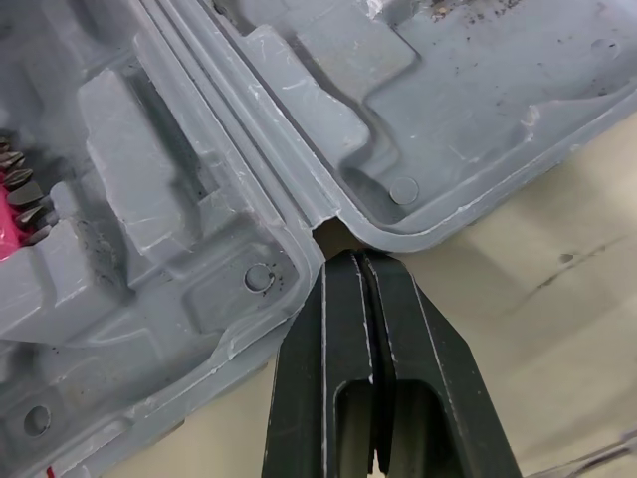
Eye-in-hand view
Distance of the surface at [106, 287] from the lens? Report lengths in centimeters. 11
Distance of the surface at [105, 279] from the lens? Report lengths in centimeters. 11
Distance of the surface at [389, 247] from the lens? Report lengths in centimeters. 9
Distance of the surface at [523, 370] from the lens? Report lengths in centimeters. 9
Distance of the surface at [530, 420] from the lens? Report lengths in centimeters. 9
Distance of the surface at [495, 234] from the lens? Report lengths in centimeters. 10
